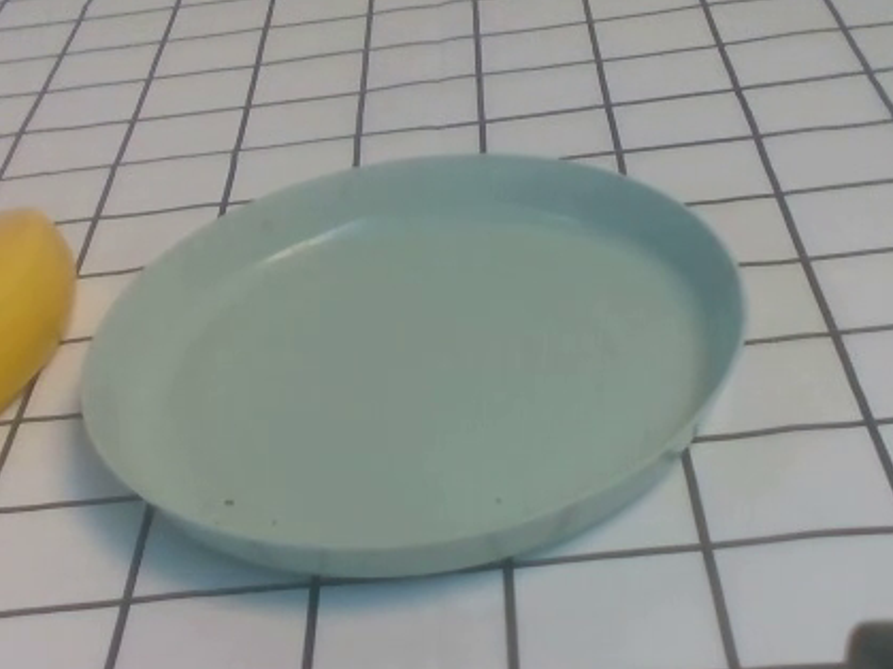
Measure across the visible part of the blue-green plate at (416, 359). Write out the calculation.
Actual size ≈ 19.1 cm
Opposite edges: (86, 418), (743, 317)
Size in the image = √((743 − 86)² + (418 − 317)²) = 665 px
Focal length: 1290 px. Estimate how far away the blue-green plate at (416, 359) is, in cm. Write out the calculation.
Distance = focal length × actual size / size in the image = 1290 × 19.1 / 665 = 37.1 cm
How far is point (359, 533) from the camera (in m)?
0.34
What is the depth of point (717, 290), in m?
0.39
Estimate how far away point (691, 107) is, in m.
0.51
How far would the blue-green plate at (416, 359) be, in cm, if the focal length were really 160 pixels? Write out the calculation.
Distance = focal length × actual size / size in the image = 160 × 19.1 / 665 = 4.6 cm
